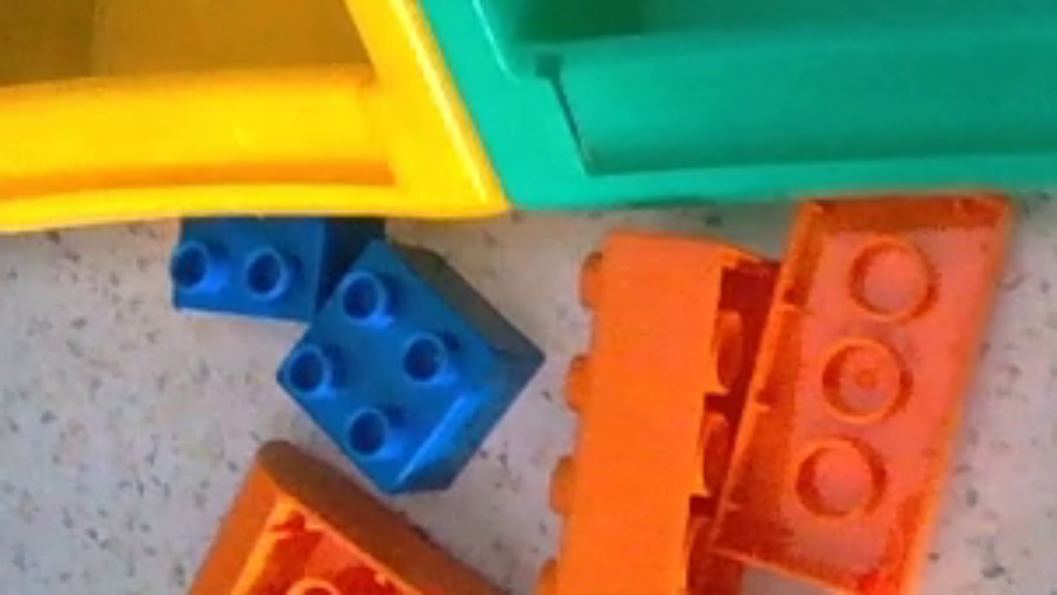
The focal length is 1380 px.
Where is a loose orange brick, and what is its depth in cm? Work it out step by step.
Pixel: (775, 397)
Edges: (761, 359), (965, 410)
Size in pixels = √((965 - 761)² + (410 - 359)²) = 210 px
True size ≈ 3.2 cm
Depth = focal length · true size / size in pixels = 1380 · 3.2 / 210 = 21.0 cm
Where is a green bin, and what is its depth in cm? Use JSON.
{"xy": [880, 99], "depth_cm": 18.3}
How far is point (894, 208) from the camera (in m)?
0.212
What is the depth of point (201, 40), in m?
0.268
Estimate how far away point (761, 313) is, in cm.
21.5
